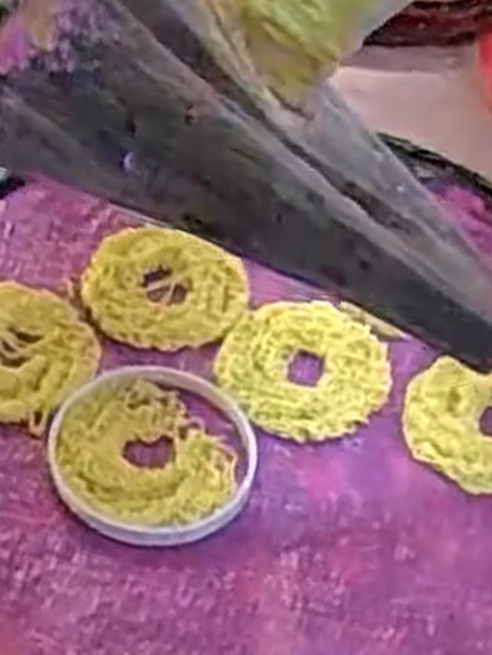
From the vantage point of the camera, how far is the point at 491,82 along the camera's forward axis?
711mm

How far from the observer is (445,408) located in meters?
0.527

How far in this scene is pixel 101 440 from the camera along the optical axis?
1.631ft

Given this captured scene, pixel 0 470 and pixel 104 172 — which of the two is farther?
pixel 0 470

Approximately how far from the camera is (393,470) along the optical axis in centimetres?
51.0

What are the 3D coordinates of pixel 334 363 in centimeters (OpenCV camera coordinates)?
(4.2, 1.7, 53.9)

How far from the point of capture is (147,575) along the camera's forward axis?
462 millimetres

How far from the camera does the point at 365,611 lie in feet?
1.502

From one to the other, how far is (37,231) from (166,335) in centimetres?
9.6

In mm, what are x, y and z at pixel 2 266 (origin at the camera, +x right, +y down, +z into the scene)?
(-123, -31, 569)

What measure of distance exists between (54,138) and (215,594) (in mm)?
266

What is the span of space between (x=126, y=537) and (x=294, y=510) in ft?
0.237

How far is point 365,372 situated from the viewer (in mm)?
538

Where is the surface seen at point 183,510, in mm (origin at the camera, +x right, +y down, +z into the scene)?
(-26, 76, 477)

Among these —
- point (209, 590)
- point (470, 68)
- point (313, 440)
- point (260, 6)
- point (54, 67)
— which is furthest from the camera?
point (470, 68)

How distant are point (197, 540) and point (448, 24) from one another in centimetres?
43.2

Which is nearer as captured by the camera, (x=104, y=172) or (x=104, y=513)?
(x=104, y=172)

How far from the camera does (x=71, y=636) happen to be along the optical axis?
1.436 feet

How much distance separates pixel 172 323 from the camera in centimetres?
55.1

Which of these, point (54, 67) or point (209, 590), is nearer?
point (54, 67)

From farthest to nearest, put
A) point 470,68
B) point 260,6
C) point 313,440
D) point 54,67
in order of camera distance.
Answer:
point 470,68 > point 313,440 > point 260,6 > point 54,67

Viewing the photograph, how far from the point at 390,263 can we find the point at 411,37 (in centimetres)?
55.7

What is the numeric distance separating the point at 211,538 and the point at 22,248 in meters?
0.192
